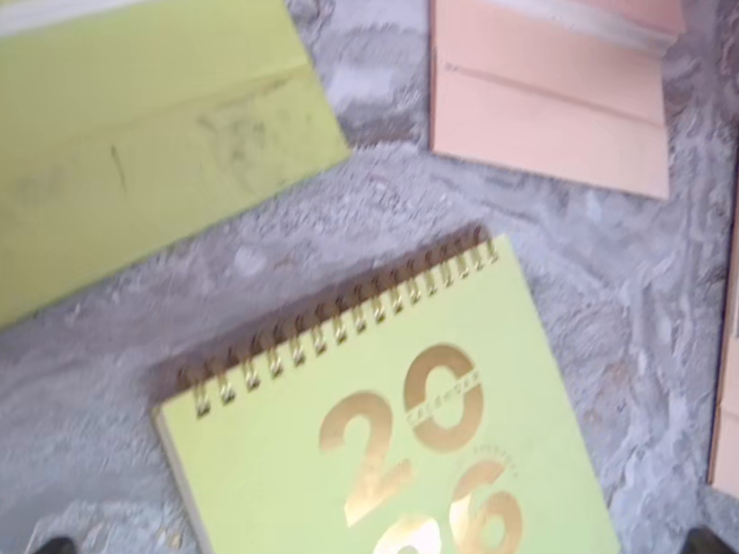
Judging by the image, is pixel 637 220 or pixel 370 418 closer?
pixel 370 418

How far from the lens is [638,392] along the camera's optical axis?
0.978 ft

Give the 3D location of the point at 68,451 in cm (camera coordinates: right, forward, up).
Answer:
(-8.8, 18.4, -4.7)

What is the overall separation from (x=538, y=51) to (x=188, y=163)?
0.595ft

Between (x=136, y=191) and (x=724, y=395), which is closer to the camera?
(x=136, y=191)

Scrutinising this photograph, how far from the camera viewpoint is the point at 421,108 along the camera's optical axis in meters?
0.257

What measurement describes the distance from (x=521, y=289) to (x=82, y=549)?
17.6 cm

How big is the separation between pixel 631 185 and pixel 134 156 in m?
0.244

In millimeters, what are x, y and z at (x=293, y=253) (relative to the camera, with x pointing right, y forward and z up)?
(-27, 222, 9)

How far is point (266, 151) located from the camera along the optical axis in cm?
21.5

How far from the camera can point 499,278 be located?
0.247 metres

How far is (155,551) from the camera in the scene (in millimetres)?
192

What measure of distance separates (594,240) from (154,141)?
209 mm

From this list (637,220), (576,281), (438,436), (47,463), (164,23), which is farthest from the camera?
(637,220)

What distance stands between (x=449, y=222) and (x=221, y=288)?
101 mm

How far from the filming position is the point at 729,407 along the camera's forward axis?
32.3 centimetres

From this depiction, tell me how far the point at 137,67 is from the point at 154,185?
0.123ft

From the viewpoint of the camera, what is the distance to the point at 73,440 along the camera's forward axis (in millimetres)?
185

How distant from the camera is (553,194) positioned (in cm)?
28.8

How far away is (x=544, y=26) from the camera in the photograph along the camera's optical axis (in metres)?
0.293

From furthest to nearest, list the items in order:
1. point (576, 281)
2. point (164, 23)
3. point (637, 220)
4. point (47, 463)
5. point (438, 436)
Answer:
point (637, 220)
point (576, 281)
point (438, 436)
point (164, 23)
point (47, 463)

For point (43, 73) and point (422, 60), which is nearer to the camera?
point (43, 73)

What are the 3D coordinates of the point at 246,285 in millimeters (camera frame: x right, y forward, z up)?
(-43, 212, -2)
